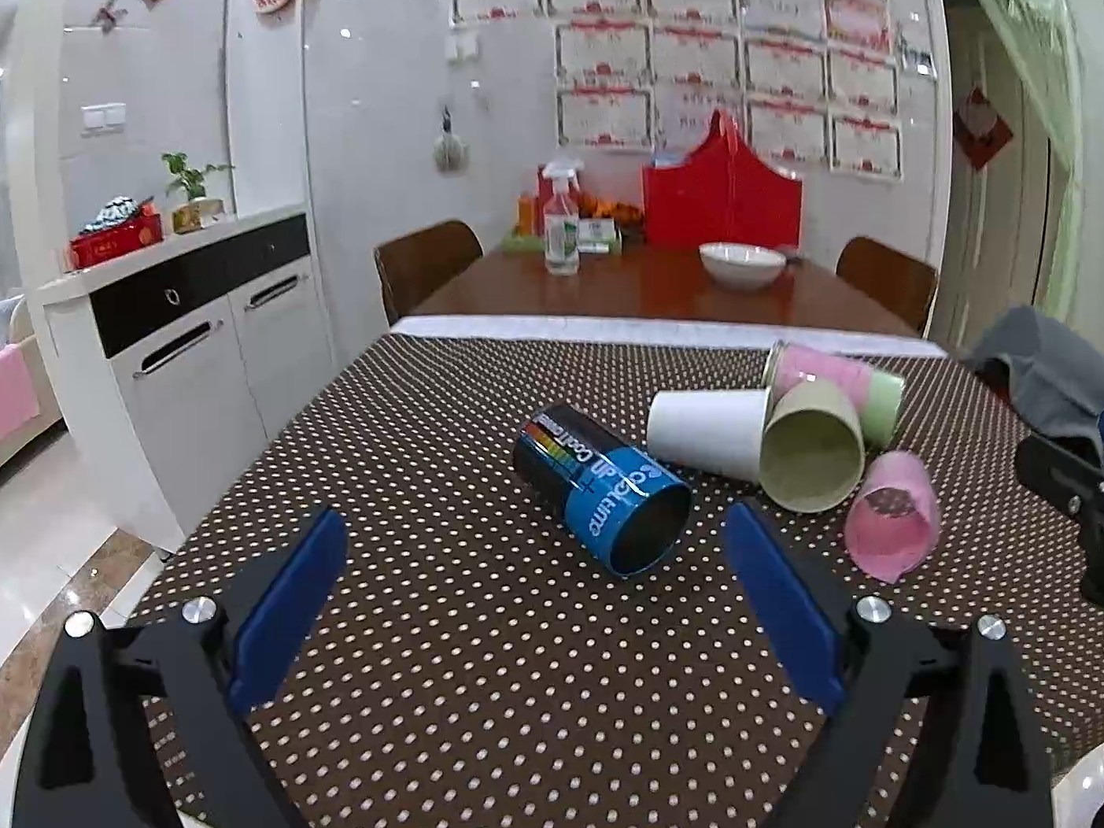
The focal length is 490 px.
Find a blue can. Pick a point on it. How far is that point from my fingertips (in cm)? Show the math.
Where the fingertips would meet: pixel (532, 499), depth ≈ 13.1 cm
Blue can: pixel (614, 498), depth ≈ 24.9 cm
Forward = object depth - fingertip depth = 24.9 - 13.1 = 11.8 cm
Right of the fingertips ≈ 4.3 cm
Down from the fingertips ≈ 3.2 cm
Total distance = sqrt(forward^2 + right^2 + down^2) = sqrt(11.8^2 + 4.3^2 + 3.2^2) = 13.0 cm
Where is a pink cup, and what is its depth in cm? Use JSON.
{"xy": [893, 519], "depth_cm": 27.1}
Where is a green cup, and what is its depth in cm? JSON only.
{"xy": [814, 449], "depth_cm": 31.3}
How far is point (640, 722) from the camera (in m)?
0.180
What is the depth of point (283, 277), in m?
1.368
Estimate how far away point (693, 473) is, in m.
0.354
